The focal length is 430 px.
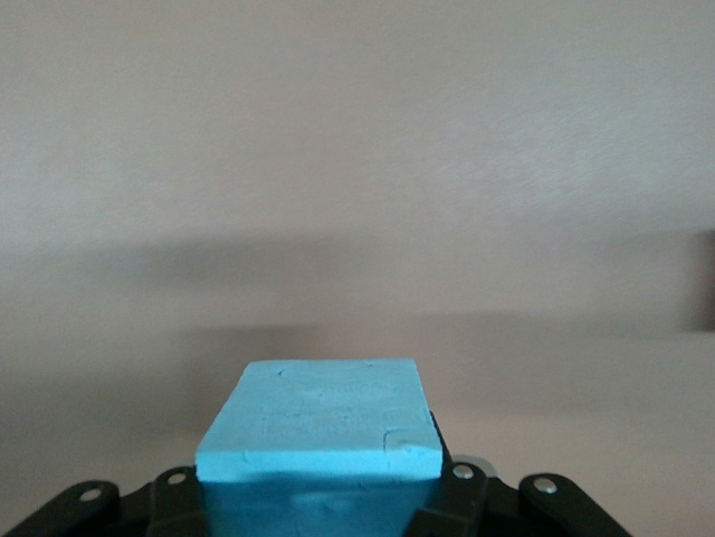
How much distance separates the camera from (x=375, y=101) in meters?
0.257

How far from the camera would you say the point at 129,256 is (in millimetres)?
273

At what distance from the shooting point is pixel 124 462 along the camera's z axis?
0.961 feet

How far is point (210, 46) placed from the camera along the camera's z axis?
255 millimetres

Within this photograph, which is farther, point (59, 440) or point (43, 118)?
point (59, 440)

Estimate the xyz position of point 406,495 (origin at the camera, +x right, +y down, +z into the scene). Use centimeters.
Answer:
(1.2, 5.8, 11.1)

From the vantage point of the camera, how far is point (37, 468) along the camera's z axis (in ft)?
0.969

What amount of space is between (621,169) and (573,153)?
0.031 metres

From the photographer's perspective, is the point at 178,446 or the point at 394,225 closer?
the point at 394,225

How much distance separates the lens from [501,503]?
10.6 cm

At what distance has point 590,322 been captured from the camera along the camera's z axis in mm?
270

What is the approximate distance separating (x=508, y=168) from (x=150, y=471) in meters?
0.308

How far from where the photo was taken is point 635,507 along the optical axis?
0.286 meters

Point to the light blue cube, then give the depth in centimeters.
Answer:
[318, 430], 11.6 centimeters

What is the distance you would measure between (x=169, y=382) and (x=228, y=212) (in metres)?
0.119

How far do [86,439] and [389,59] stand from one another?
316mm

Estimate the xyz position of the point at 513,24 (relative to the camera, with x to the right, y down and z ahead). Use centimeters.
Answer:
(8.9, -14.3, 24.8)

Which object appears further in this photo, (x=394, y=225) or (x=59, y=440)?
(x=59, y=440)
